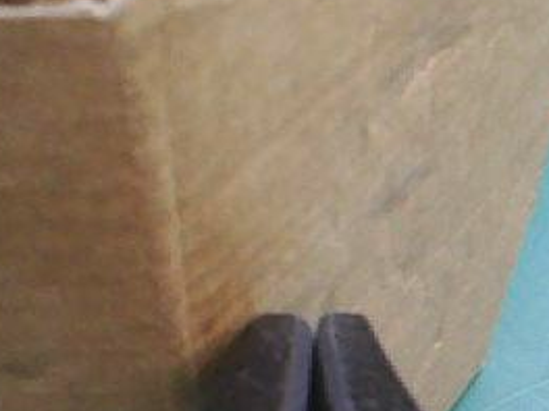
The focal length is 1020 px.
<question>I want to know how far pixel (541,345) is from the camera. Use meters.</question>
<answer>0.268</answer>
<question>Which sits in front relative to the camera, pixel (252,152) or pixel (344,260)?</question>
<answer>pixel (252,152)</answer>
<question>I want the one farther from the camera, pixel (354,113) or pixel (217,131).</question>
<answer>pixel (354,113)</answer>
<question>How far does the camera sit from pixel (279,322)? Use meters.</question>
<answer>0.115</answer>
